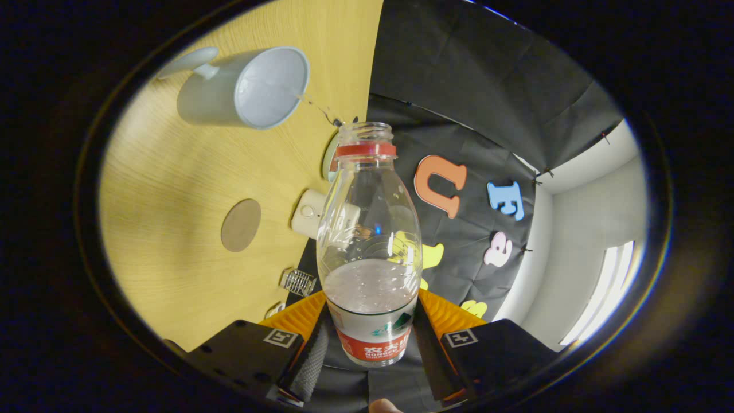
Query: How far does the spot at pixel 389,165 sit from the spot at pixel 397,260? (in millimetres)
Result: ~57 mm
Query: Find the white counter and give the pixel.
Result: Not found
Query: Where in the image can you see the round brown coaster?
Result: 241,225
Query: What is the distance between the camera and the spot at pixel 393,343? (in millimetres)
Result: ~99 mm
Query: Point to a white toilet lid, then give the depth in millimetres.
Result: Can't see any white toilet lid
